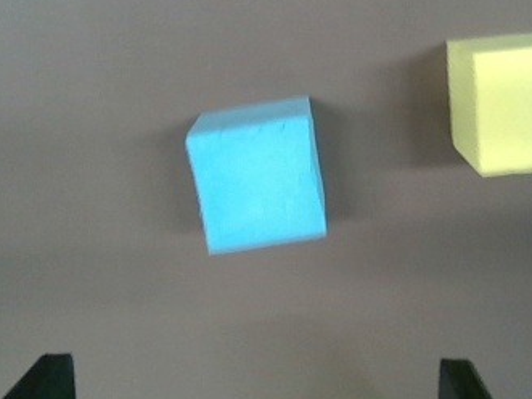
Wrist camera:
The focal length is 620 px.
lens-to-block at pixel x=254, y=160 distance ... 12 in.
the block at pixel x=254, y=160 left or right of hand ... Left.
